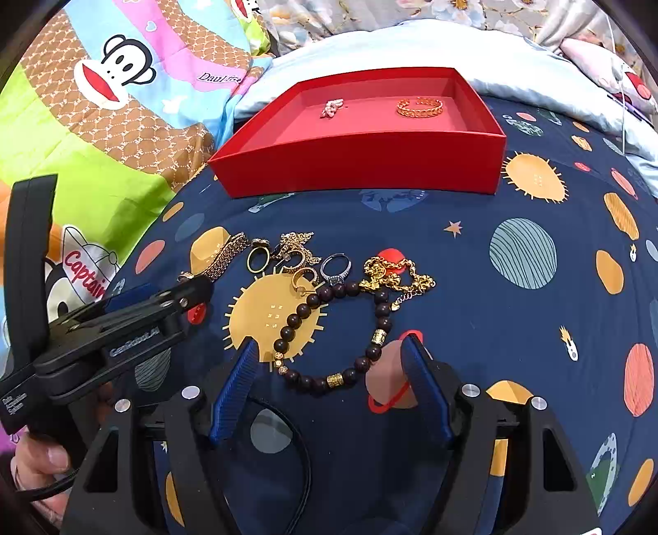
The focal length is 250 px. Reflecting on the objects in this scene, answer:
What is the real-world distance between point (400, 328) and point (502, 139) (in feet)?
0.437

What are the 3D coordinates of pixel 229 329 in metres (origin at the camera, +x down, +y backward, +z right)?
(0.034, -0.153, -0.065)

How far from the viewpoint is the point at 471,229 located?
141mm

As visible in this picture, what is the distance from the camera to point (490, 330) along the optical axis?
0.363ft

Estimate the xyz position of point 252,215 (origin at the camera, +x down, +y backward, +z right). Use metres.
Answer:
(-0.053, -0.206, -0.067)

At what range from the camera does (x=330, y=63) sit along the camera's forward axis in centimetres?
39.9

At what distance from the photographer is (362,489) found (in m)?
0.086

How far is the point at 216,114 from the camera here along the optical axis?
352mm

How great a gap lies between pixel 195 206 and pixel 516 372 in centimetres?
32.6

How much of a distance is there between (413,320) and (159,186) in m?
0.369

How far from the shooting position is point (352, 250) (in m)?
0.161

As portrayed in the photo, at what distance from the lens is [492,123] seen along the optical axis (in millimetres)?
131

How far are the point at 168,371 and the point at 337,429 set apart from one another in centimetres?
12.5

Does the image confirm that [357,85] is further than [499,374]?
Yes

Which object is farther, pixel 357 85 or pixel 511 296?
pixel 357 85

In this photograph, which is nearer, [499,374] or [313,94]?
[499,374]

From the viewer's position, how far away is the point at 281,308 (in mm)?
153

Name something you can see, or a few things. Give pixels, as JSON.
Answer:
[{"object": "silver ring", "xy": [337, 279]}]
